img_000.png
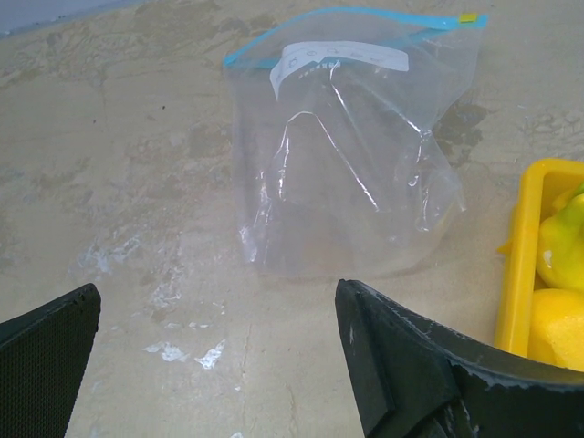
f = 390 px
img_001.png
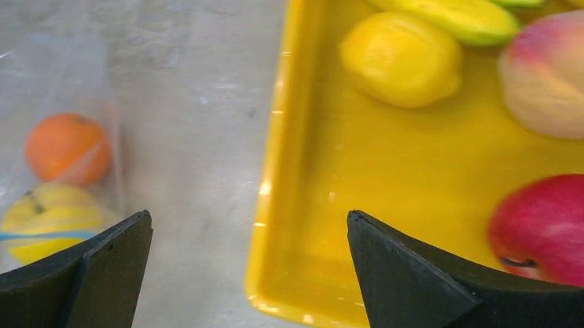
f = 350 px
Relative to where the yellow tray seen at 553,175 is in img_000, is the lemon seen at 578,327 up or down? down
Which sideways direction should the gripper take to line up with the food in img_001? right
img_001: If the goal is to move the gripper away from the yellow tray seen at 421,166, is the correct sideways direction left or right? left
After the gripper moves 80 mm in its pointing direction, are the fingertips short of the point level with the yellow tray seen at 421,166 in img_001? Yes.
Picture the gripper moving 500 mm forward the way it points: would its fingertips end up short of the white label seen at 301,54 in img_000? No.
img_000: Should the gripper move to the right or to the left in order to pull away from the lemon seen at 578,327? left
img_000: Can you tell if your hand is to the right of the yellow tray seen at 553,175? No.
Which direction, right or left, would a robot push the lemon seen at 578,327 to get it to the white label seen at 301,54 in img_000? left
